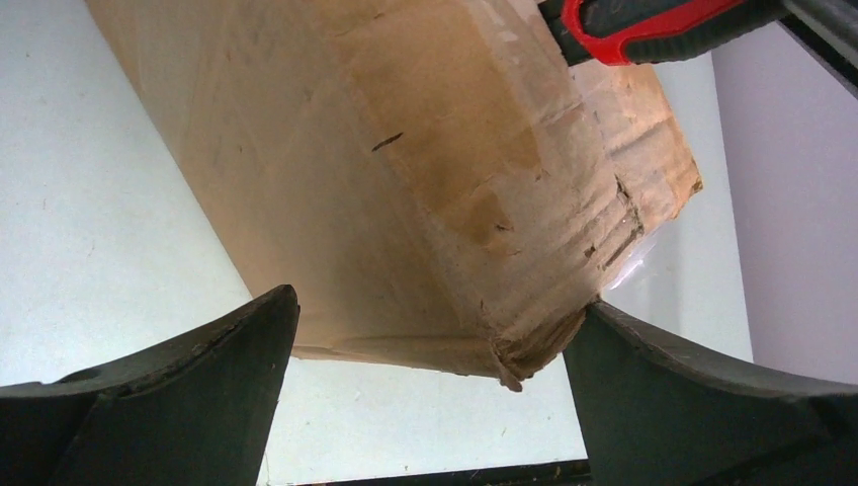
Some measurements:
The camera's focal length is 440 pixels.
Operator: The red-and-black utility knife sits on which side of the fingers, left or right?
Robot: Right
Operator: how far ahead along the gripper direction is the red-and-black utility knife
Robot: ~0.031 m
